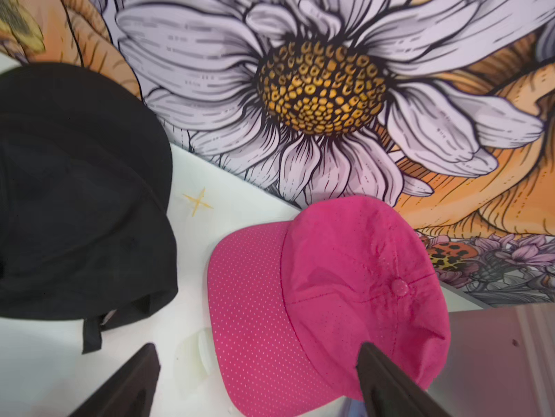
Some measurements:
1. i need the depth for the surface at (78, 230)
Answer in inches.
5.1 in
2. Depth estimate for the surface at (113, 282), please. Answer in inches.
5.5 in
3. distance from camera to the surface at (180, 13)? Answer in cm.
16.9 cm
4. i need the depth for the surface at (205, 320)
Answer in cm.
20.7 cm
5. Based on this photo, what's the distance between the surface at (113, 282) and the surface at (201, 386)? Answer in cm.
11.3 cm
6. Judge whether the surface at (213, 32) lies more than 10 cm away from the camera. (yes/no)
yes
